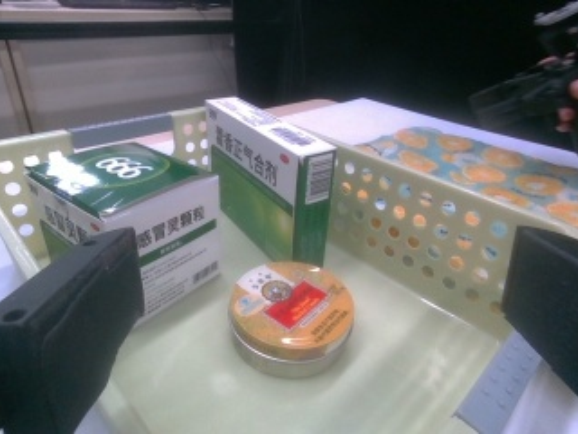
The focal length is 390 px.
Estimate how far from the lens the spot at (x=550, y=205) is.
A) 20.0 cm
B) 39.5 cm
B
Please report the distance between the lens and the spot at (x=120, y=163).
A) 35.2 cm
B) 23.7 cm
B
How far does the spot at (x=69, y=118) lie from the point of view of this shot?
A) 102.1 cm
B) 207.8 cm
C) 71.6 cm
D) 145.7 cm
D
